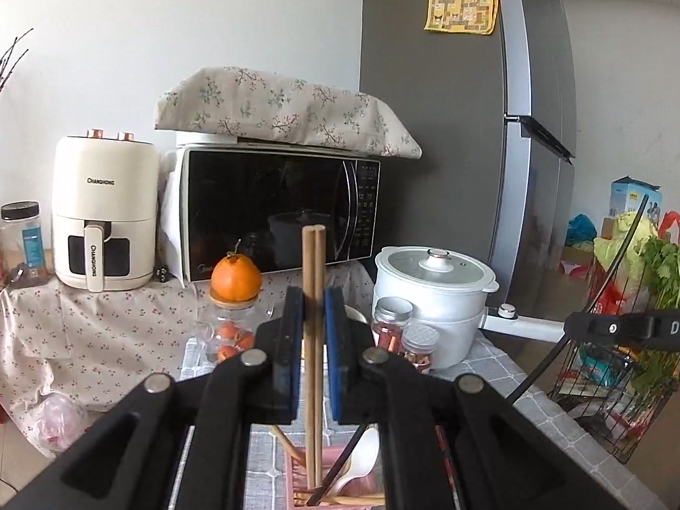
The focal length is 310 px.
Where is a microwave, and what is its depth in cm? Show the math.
Location: (251, 195)
Opposite edges: (269, 144), (269, 271)
Apparent span = 271 - 144 = 127 px
True span ~ 25.3 cm
Distance from the camera = focal length * true span / apparent span = 310 * 25.3 / 127 = 61.8 cm
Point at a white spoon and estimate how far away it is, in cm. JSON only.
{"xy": [364, 455], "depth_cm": 20.5}
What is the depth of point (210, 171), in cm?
51.1
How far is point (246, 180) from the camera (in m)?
0.552
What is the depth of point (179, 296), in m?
0.562
